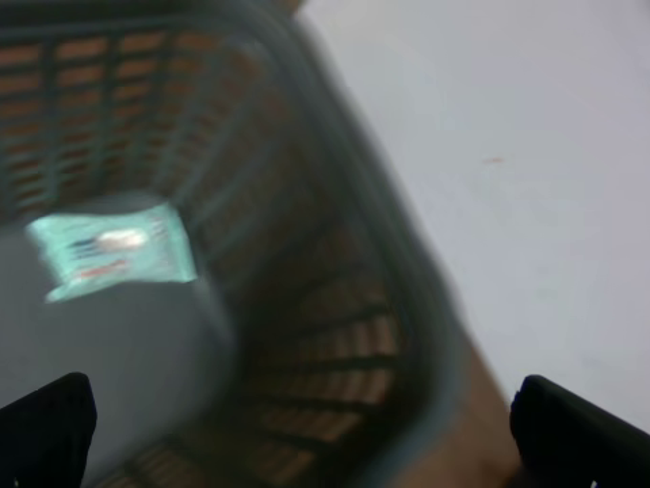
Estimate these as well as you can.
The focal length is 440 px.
the spot at pixel (x=75, y=358) distance to camera (cm):
36.4
the spot at pixel (x=341, y=258) vs the spot at pixel (x=343, y=434) closest:
spot at pixel (x=343, y=434)
far object the spot at pixel (x=633, y=216) vs the spot at pixel (x=534, y=389):
spot at pixel (x=633, y=216)
depth order the spot at pixel (x=132, y=30) vs the spot at pixel (x=199, y=126) - farther:
spot at pixel (x=199, y=126)
